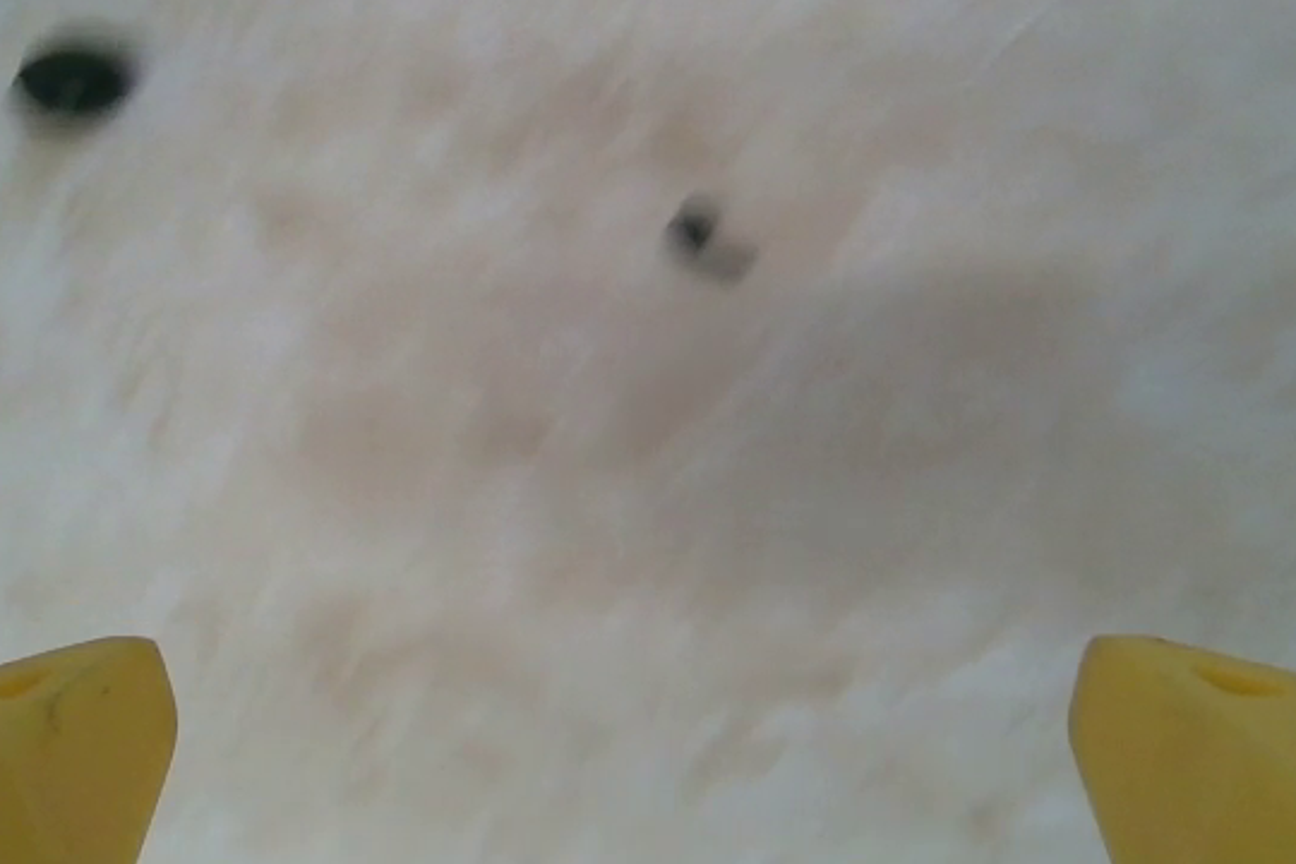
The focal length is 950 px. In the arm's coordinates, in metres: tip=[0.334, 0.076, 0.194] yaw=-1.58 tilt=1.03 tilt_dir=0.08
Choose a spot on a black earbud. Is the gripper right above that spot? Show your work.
Black earbud: at (702, 241)
Spot straight below the gripper: (725, 837)
Gap right in the picture ≈ 0.005 m (measured parallel to the ground, though from here the point appears left of the landing spot)
Gap up in the picture ≈ 0.189 m
Picture right, in the arm's axes = (cos(yaw), sin(yaw)) = (cos(-1.58), sin(-1.58)) = (-0.009, -1.000)
Picture up, in the arm's axes = (-sin(yaw), cos(yaw)) = (1.000, -0.009)
Move = gap right × picture right + gap up × picture up = 0.005 × (-0.009, -1.000) + 0.189 × (1.000, -0.009) = (0.189, -0.007) m
Target = tip + move = (0.334, 0.076) + (0.189, -0.007) = (0.523, 0.069) m
Distance to move = √(0.189² + (-0.007)²) = 0.189 m
Lined up (within 0.02 m)? 0.189 ≥ 0.02, so no
